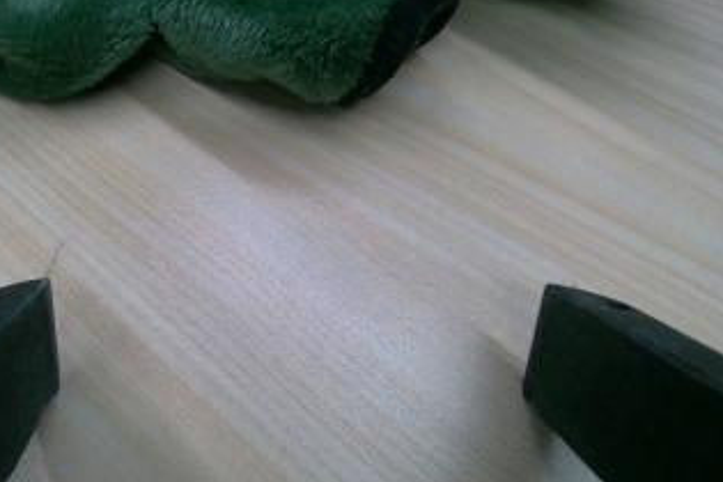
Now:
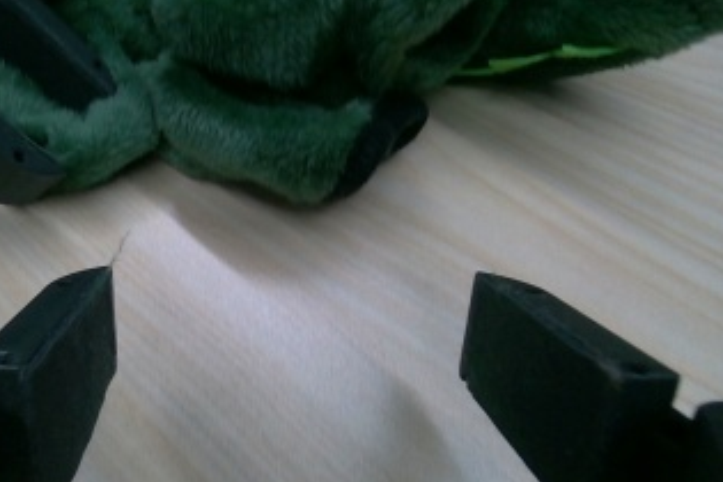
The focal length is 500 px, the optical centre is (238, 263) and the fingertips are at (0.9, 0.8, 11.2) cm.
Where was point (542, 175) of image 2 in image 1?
[576, 77]
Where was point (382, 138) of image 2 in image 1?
[413, 22]
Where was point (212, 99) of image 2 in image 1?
out of view
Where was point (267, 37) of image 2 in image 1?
out of view
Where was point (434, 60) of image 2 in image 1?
out of view
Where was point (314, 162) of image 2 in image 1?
[337, 50]
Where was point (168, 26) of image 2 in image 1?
out of view
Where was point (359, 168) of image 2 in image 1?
[386, 58]
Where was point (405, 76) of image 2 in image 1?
out of view
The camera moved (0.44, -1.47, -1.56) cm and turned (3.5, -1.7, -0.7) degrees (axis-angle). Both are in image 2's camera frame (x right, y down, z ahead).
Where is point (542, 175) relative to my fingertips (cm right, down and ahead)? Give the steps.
Match in image 1: (576, 77)
Lens distortion: small
Corrected for the turn = (576, 77) rotated by (-3.5, 1.7, 0.7) degrees = (593, 112)
Parallax in y = 112 − 175 = -63 px
Pixels from centre = 112 − 263 = -151 px
Depth = (focal length × move down − pixels from centre × move ahead) / parallax = (500 × (-1.47) − (-151) × (-1.56)) / (-63) = (-735 − 235.56) / (-63) = -970.56 / (-63) = 15.4 cm
Right of the camera = (x − centre x) × depth / focal length = (542 − 238) × 15.4 / 500 = 9.4 cm
Down from the camera = (y − centre y) × depth / focal length = (175 − 263) × 15.4 / 500 = -2.7 cm
From the fingertips = (right, down, depth) − fingertips = (9.4, -2.7, 15.4) − (0.9, 0.8, 11.2) = (8.5, -3.5, 4.2) cm
Between the fingers? no
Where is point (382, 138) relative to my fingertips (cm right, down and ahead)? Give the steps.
Match in image 1: (413, 22)
Lens distortion: small
Corrected for the turn = (413, 22) rotated by (-3.5, 1.7, 0.7) degrees = (428, 58)
Parallax in y = 58 − 138 = -80 px
Pixels from centre = 58 − 263 = -205 px
Depth = (focal length × move down − pixels from centre × move ahead) / parallax = (500 × (-1.47) − (-205) × (-1.56)) / (-80) = (-735 − 319.8) / (-80) = -1054.8 / (-80) = 13.2 cm
Right of the camera = (x − centre x) × depth / focal length = (382 − 238) × 13.2 / 500 = 3.8 cm
Down from the camera = (y − centre y) × depth / focal length = (138 − 263) × 13.2 / 500 = -3.3 cm
From the fingertips = (right, down, depth) − fingertips = (3.8, -3.3, 13.2) − (0.9, 0.8, 11.2) = (2.9, -4.1, 2.0) cm
Between the fingers? no
